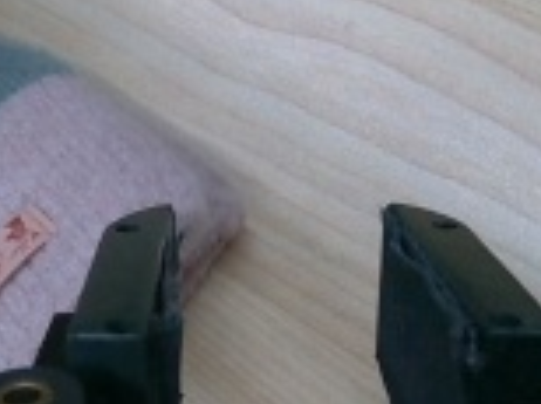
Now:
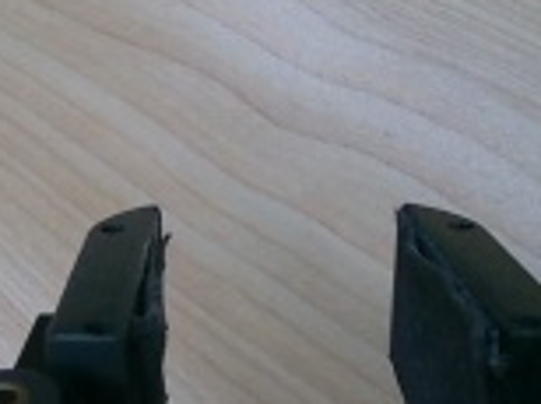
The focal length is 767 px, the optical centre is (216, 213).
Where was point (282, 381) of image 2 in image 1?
[267, 240]
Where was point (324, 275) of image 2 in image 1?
[300, 147]
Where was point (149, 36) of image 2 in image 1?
out of view
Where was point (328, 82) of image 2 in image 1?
out of view
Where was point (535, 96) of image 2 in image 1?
out of view
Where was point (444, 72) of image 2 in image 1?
out of view
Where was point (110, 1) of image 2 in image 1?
out of view
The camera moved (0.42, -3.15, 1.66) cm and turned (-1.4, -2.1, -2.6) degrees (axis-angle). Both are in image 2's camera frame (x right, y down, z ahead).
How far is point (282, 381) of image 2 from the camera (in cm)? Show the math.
In image 1: (267, 240)
Lens distortion: small
With the camera's turn undone = (267, 240) rotated by (1.4, 2.1, 2.6) degrees = (294, 224)
Disparity in y = 224 - 381 = -157 px
Pixels from centre = 224 - 213 = 11 px
Depth = (focal length · move down - pixels from centre · move ahead) / disparity = (767 · (-3.15) - 11 · 1.66) / (-157) = (-2416.05 - 18.26) / (-157) = -2434.31 / (-157) = 15.5 cm
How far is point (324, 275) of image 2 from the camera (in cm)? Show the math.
In image 1: (300, 147)
Lens distortion: small
With the camera's turn undone = (300, 147) rotated by (1.4, 2.1, 2.6) degrees = (332, 132)
Disparity in y = 132 - 275 = -143 px
Pixels from centre = 132 - 213 = -81 px
Depth = (focal length · move down - pixels from centre · move ahead) / disparity = (767 · (-3.15) - (-81) · 1.66) / (-143) = (-2416.05 - (-134.46)) / (-143) = -2281.59 / (-143) = 16.0 cm
